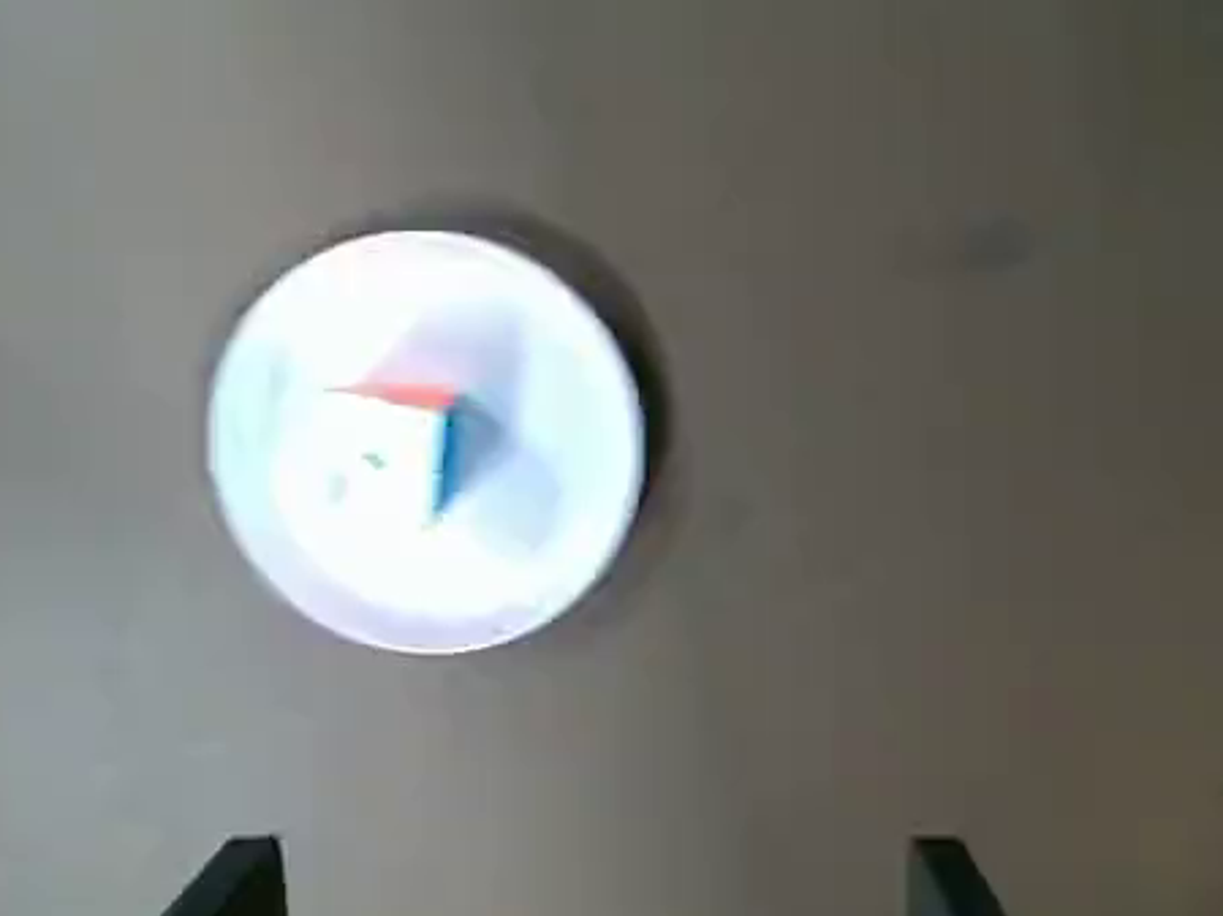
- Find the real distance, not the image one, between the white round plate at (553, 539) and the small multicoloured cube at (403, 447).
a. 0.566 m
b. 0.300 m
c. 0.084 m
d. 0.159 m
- c
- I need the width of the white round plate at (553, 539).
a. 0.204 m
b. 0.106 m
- a
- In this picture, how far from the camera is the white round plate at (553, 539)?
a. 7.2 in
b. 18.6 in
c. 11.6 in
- b
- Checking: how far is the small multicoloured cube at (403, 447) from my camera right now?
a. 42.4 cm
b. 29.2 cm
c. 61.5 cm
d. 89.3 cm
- a
